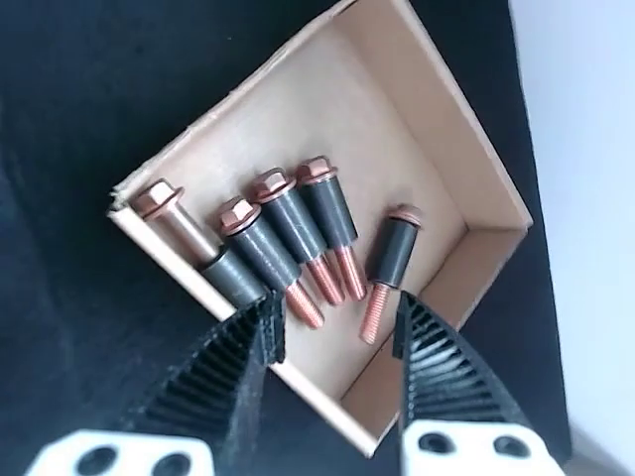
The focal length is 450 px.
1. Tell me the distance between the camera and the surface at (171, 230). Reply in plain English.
From where the picture was taken, the surface at (171, 230) is about 19.4 cm away.
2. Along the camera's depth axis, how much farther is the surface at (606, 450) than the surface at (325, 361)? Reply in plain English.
Depth-wise, the surface at (606, 450) exceeds the surface at (325, 361) by 11.8 cm.
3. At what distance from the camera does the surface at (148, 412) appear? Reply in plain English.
From the look of it, the surface at (148, 412) is 8.6 cm from the camera.
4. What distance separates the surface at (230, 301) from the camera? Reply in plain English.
In camera coordinates, the surface at (230, 301) has a depth of 20.9 cm.
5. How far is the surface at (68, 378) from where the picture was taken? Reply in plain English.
From the lens, the surface at (68, 378) is about 18.6 cm away.
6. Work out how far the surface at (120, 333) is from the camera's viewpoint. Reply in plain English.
The photo places the surface at (120, 333) at a depth of 19.3 cm.
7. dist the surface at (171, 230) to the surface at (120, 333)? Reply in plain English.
The estimated distance from the surface at (120, 333) to the surface at (171, 230) is 4.9 cm.
